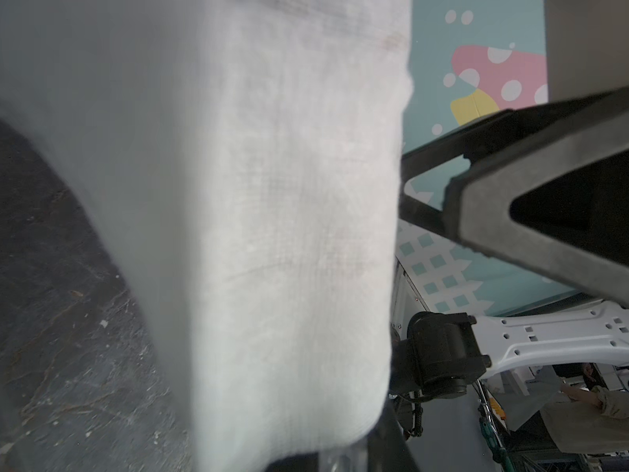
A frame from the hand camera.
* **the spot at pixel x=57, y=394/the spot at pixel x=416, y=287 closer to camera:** the spot at pixel x=57, y=394
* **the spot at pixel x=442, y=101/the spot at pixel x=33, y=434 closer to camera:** the spot at pixel x=33, y=434
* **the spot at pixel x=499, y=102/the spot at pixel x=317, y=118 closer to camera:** the spot at pixel x=317, y=118
